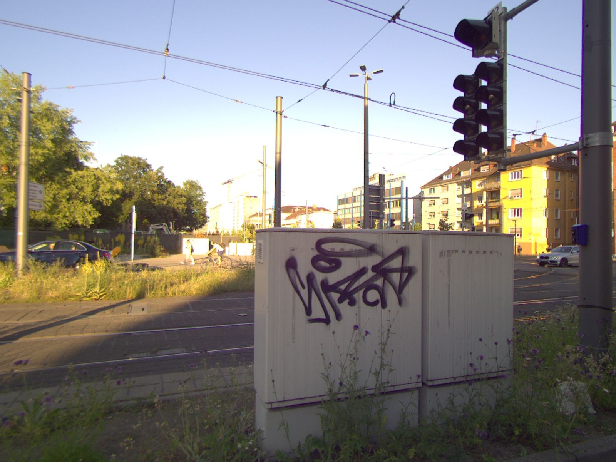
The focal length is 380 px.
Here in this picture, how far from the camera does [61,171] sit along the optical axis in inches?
2008

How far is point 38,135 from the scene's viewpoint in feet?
171

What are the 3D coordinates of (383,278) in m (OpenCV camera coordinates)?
(0.52, 0.31, 2.60)

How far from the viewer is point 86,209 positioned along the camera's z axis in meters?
52.0

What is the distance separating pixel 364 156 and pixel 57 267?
21.6 meters

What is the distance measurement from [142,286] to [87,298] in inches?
50.4

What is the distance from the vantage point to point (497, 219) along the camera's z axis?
230ft

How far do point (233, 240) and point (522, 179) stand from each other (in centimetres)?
5134

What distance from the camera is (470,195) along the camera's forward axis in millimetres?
79128

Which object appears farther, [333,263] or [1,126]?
[1,126]

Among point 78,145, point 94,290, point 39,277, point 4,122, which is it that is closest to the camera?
point 94,290

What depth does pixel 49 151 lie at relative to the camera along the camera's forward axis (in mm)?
48403

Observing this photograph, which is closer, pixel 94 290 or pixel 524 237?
pixel 94 290

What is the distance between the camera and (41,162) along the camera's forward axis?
49.9m

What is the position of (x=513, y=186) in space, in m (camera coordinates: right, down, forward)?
(36.59, -7.53, 67.31)

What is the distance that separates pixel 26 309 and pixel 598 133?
383 inches

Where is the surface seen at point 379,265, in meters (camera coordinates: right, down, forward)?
(0.49, 0.23, 2.56)

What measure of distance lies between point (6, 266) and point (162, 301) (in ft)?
21.0

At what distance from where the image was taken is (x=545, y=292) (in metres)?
10.9

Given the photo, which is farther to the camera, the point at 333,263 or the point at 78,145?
the point at 78,145

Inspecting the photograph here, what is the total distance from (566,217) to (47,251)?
258 feet

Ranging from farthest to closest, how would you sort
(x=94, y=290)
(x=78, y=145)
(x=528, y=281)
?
1. (x=78, y=145)
2. (x=528, y=281)
3. (x=94, y=290)

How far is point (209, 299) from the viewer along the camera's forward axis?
924 centimetres
